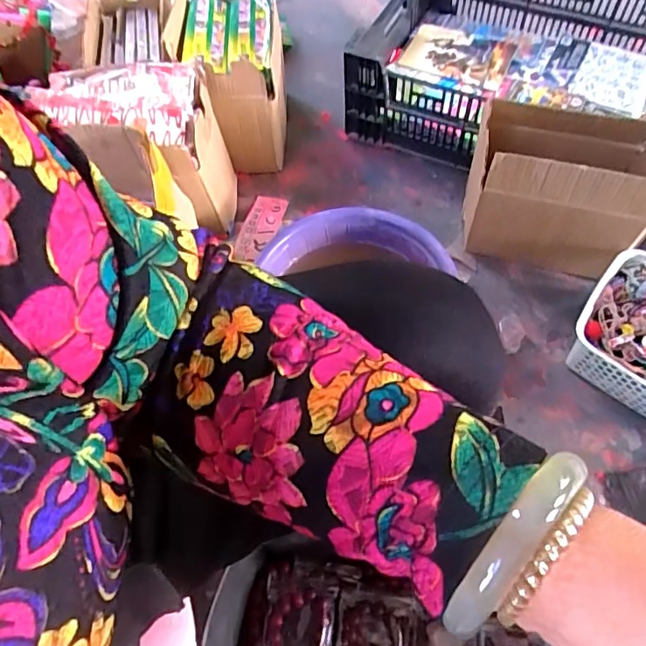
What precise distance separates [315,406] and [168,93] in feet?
2.252

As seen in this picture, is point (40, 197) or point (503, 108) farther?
point (503, 108)

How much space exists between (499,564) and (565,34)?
43.79 inches

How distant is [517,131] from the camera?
0.733 meters

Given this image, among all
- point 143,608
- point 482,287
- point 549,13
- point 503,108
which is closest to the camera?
point 143,608

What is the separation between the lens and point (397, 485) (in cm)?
18.5

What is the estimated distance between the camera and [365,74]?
0.861m

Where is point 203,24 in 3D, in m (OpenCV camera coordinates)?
(-0.200, -0.498, 0.874)

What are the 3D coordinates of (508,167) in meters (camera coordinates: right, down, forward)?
(0.243, -0.204, 0.677)

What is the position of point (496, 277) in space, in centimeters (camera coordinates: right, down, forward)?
(27.7, -7.2, 82.8)

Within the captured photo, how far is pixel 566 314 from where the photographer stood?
80.1 centimetres

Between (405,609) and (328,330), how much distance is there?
0.471 metres

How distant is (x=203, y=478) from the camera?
24.3cm

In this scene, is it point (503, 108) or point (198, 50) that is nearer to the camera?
point (503, 108)

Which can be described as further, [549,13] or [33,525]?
[549,13]

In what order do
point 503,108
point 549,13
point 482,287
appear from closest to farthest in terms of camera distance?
1. point 503,108
2. point 482,287
3. point 549,13

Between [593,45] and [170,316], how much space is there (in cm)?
108.0

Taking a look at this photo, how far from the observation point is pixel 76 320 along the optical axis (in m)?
0.191

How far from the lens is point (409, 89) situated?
857 millimetres

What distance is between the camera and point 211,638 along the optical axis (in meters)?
0.486

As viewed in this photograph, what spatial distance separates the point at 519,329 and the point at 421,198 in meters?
0.317

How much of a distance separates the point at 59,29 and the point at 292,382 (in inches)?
54.85

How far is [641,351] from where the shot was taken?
650 millimetres
